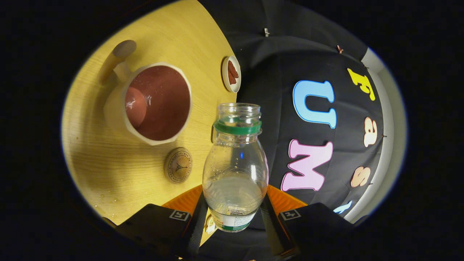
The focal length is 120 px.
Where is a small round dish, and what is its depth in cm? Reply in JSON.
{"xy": [236, 85], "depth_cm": 57.1}
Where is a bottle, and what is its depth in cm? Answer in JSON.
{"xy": [236, 170], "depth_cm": 8.5}
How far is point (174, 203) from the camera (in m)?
0.081
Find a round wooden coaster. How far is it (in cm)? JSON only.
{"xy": [178, 163], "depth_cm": 22.7}
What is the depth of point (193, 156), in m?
0.302
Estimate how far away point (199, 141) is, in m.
0.338
